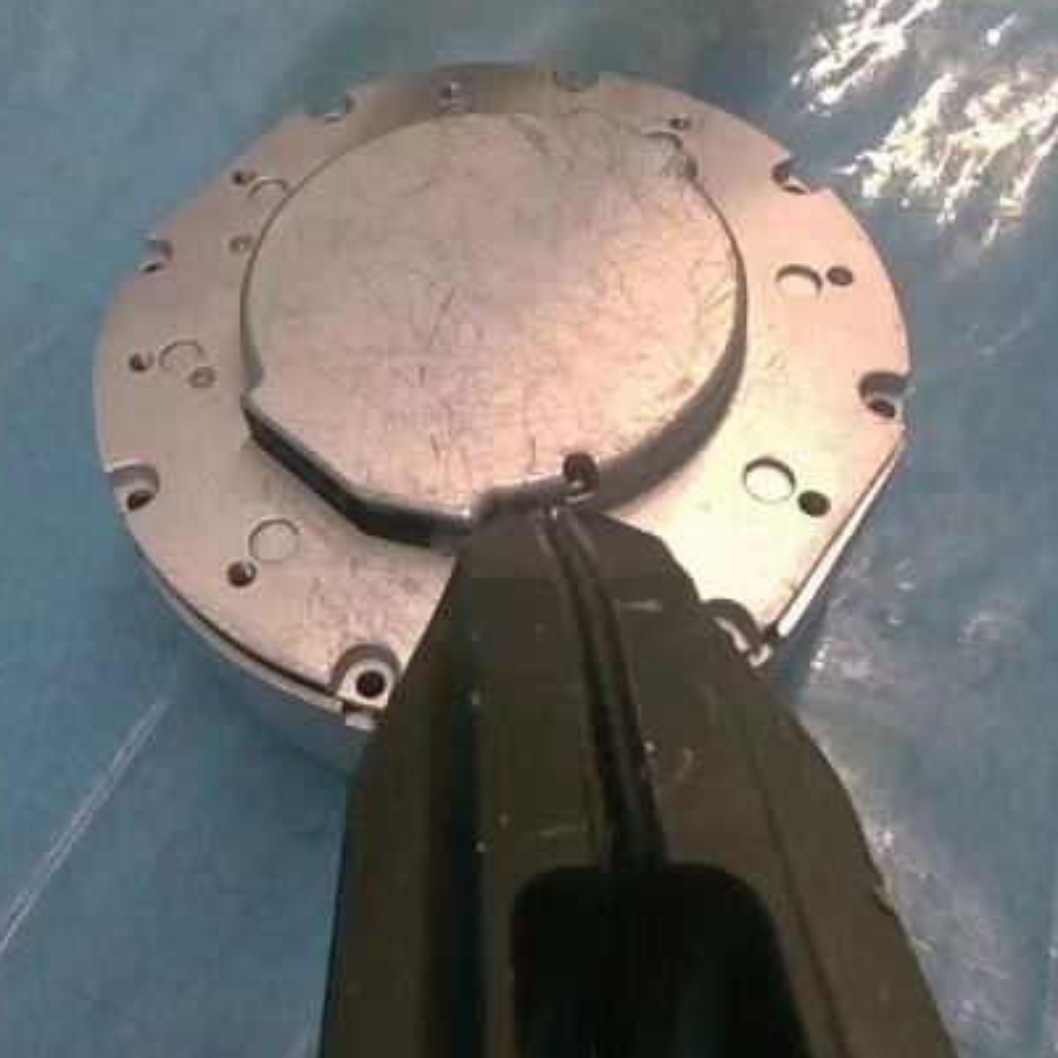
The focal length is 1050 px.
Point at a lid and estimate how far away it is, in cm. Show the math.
Location: (497, 323)
Endpoints: (108, 476), (893, 297)
Size in pixels = √((893 - 108)² + (476 - 297)²) = 805 px
Physical size ≈ 9.6 cm
Depth = focal length × physical size / size in pixels = 1050 × 9.6 / 805 = 12.5 cm
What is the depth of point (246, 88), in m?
0.223
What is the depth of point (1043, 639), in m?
0.134
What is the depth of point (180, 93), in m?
0.224
